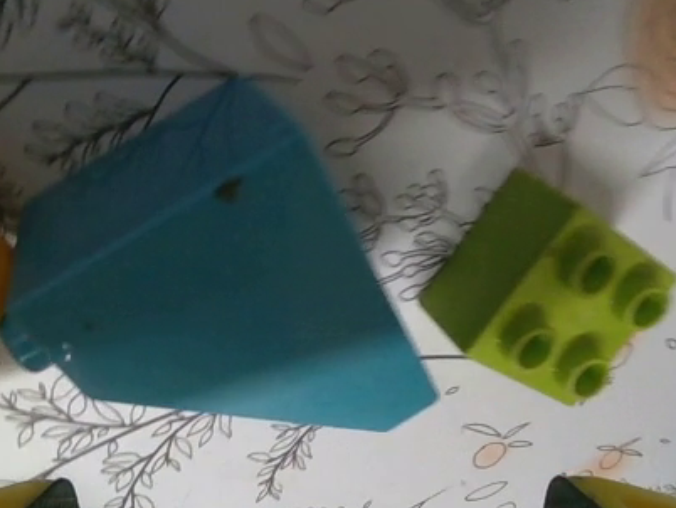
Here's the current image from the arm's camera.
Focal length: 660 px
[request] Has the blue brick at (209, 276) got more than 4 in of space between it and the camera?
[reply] No.
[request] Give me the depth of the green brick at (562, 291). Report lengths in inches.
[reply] It's roughly 4.4 in from the lens.
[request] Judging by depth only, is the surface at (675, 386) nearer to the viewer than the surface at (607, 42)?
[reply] No.
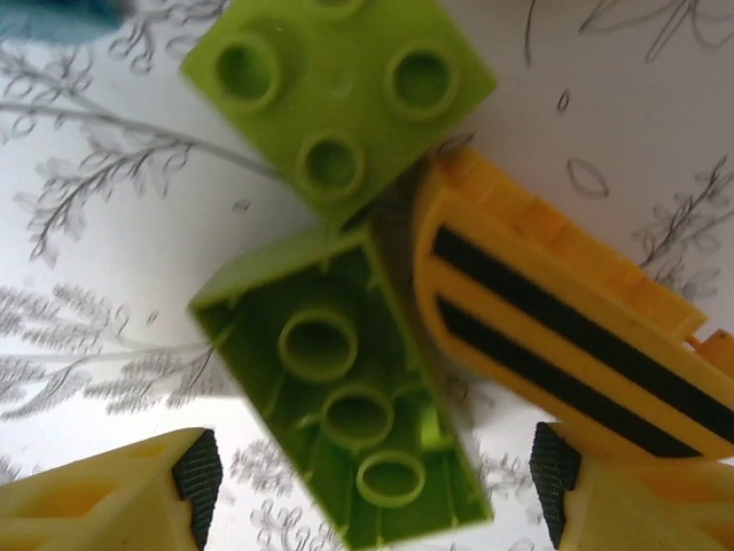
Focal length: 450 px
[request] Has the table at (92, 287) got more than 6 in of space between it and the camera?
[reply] No.
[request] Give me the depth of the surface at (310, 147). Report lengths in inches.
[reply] It's roughly 2.4 in from the lens.
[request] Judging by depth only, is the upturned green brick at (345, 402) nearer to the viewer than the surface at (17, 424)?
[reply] Yes.
